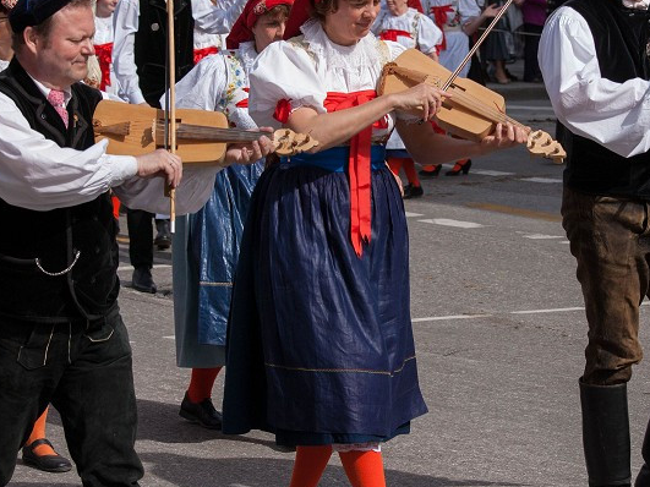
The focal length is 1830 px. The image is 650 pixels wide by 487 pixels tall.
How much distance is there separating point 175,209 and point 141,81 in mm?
6698

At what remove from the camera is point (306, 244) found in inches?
212

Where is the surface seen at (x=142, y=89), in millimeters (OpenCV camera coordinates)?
(-1153, -972, 11580)

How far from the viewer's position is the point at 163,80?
11.5 m

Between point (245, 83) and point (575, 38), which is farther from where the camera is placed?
point (245, 83)

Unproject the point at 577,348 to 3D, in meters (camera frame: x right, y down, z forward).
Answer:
(1.26, 0.52, 9.15)

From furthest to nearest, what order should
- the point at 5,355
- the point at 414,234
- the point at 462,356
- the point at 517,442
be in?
1. the point at 414,234
2. the point at 462,356
3. the point at 517,442
4. the point at 5,355

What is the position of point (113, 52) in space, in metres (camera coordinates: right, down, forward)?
(-1.33, -1.21, 11.52)

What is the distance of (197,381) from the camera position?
745cm

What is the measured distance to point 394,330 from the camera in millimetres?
5499

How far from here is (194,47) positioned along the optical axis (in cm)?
1161

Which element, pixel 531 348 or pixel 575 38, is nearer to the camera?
pixel 575 38

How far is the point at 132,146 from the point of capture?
4.96 meters

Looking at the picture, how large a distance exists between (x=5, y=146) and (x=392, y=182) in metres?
1.38

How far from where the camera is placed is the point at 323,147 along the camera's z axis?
5266mm

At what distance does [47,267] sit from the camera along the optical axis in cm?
482

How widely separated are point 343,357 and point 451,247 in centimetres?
689

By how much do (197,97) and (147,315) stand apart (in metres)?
2.28

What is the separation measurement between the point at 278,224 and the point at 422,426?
2219 millimetres

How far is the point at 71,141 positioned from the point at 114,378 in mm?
647

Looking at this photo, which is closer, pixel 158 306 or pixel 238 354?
pixel 238 354

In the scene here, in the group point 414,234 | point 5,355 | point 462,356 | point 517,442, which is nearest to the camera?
point 5,355

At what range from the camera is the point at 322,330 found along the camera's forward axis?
211 inches
